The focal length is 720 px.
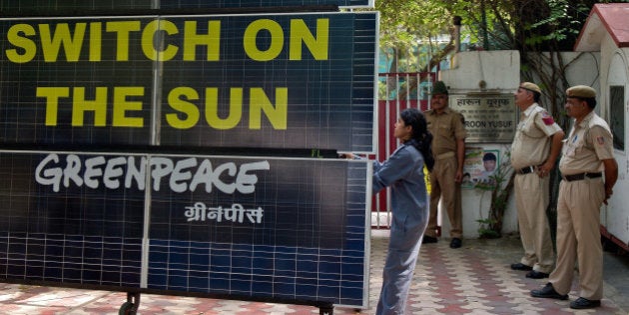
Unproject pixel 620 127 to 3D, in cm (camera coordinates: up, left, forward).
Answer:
(30, -305, 721)

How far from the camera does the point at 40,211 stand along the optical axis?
4520mm

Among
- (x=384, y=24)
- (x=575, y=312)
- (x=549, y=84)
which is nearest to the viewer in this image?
(x=575, y=312)

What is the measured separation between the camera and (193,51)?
436 centimetres

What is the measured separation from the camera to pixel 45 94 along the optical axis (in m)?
4.53

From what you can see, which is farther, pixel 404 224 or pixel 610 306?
pixel 610 306

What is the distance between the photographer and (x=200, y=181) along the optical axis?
429 centimetres

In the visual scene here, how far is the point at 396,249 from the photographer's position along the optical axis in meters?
4.49

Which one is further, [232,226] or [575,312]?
[575,312]

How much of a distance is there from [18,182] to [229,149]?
1.40 metres

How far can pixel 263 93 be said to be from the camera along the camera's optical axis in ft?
14.0

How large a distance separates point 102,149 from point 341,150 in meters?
1.47

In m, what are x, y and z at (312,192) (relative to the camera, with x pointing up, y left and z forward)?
(-0.20, 0.01, 4.17)

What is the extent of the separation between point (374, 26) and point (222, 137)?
1.10 meters

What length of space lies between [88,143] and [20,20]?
922 millimetres

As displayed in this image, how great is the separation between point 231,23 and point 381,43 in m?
13.6

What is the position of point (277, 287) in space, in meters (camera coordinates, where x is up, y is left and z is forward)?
(-0.76, 0.22, 4.22)

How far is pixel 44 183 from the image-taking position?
4.50 m

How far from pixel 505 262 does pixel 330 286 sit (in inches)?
155

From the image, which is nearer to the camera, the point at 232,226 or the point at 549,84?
the point at 232,226

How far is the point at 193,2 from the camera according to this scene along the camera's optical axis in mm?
4387

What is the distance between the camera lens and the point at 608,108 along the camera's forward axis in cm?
761

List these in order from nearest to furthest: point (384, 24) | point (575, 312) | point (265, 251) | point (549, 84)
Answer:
1. point (265, 251)
2. point (575, 312)
3. point (549, 84)
4. point (384, 24)
